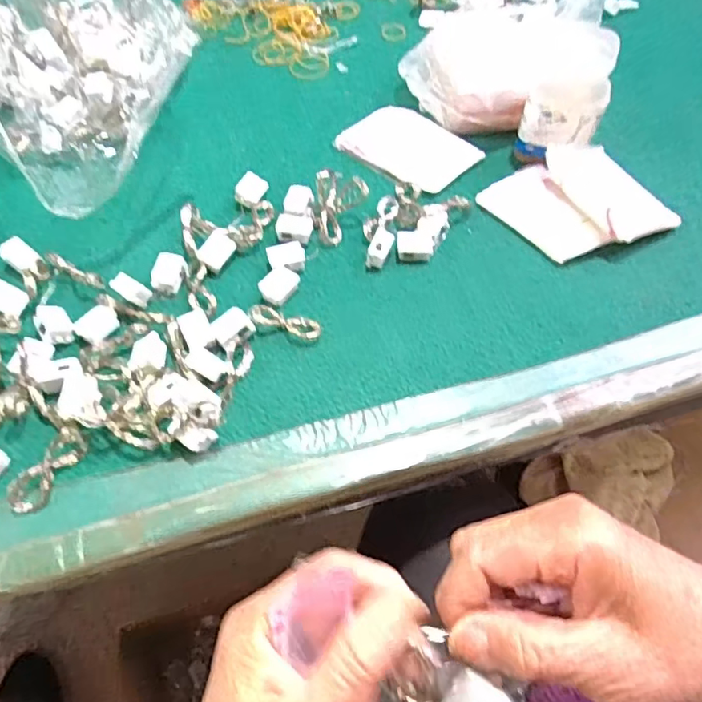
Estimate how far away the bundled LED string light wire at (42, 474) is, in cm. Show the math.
Opposite edges: (82, 433), (12, 511)
True size: about 6.5 cm
Apparent size = sqrt((82 - 12)^2 + (511 - 433)^2) = 105 px
Focal length: about 550 px
Depth = focal length * true size / apparent size = 550 * 6.5 / 105 = 34.0 cm
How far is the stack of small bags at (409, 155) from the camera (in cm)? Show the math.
Opposite edges: (334, 140), (484, 156)
True size: about 14.1 cm
Apparent size = sqrt((484 - 334)^2 + (156 - 140)^2) = 151 px
Depth = focal length * true size / apparent size = 550 * 14.1 / 151 = 51.4 cm
